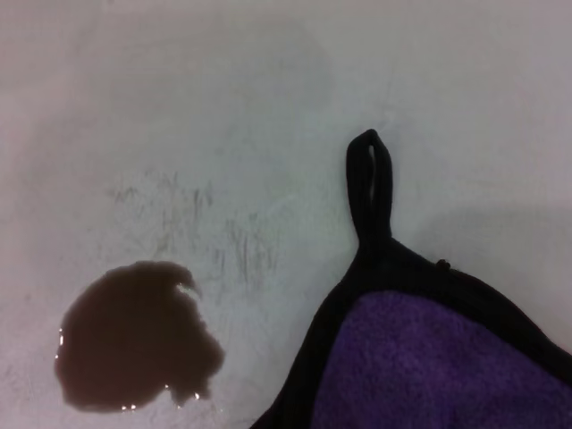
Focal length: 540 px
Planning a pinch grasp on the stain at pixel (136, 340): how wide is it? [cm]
A gripper closing on the stain at pixel (136, 340) needs an opening of about 5.1 centimeters.
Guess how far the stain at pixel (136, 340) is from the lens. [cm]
The stain at pixel (136, 340) sits 19.4 centimeters from the camera.
